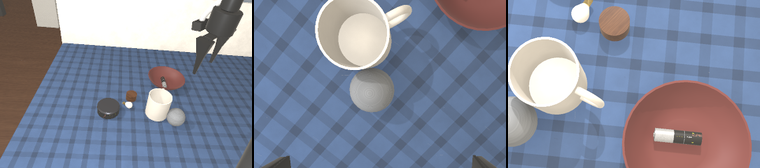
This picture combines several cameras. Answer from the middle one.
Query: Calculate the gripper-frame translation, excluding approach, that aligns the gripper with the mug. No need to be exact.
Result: Lining up the fingers on the mug means moving them 6 cm left and 10 cm up.
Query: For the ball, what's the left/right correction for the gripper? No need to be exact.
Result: The horizontal offset in the image from the tool tip to the ball is 3 cm left.
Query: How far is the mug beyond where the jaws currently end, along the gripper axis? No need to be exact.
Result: The approach depth from the fingertips to the mug is about 24 cm.
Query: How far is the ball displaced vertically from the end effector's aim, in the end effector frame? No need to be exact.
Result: In the tool frame, the up-or-down offset from the tool line to the ball is 1 cm up.
